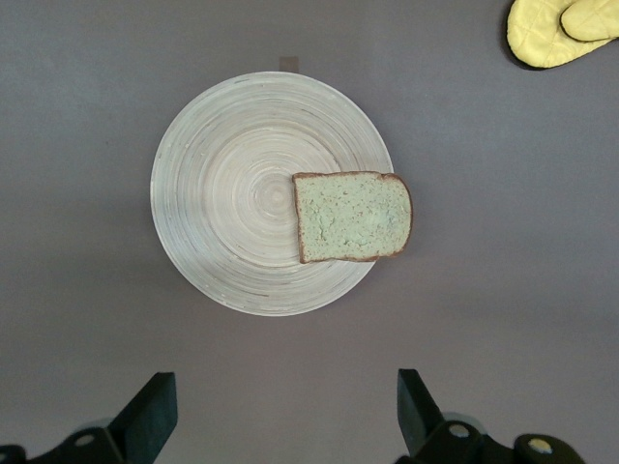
Camera-to-plate at (261, 128) range? [cm]

46.4 centimeters

Give your best guess for how wide the bread at (355, 215) is. [cm]

13.9 centimeters

Work out how far the bread at (355, 215) is from the camera's viewpoint. [cm]

45.6 centimeters

